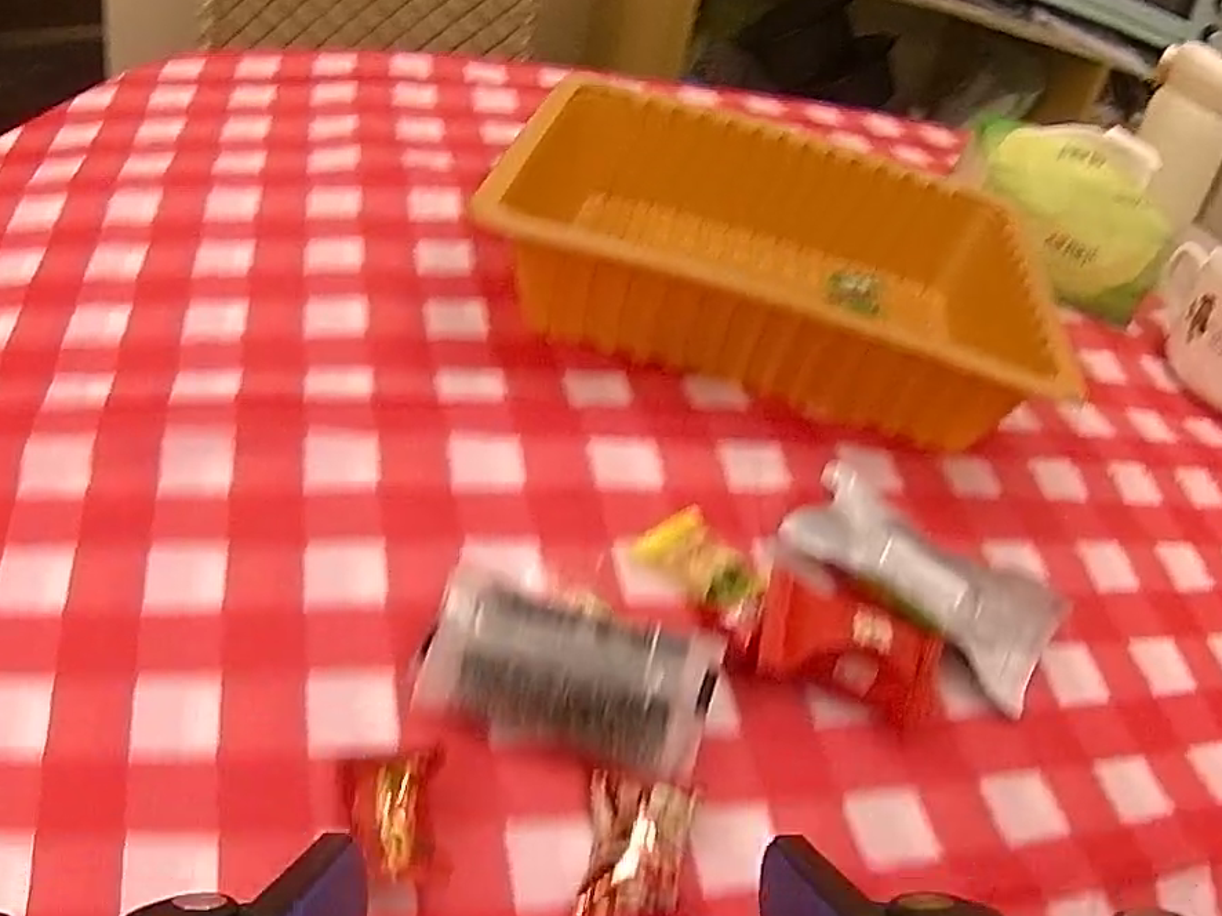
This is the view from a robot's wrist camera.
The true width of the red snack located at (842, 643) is 0.032 m.
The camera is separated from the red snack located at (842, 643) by 0.328 m.
